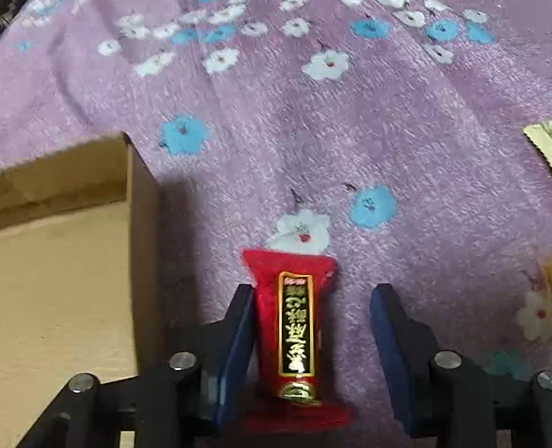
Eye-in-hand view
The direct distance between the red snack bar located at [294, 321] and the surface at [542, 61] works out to 23.2 centimeters.
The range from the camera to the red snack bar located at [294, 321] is 11.1 centimeters.
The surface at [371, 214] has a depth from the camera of 13.9 centimeters.
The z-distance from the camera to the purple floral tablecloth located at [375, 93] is 16.5 centimeters.
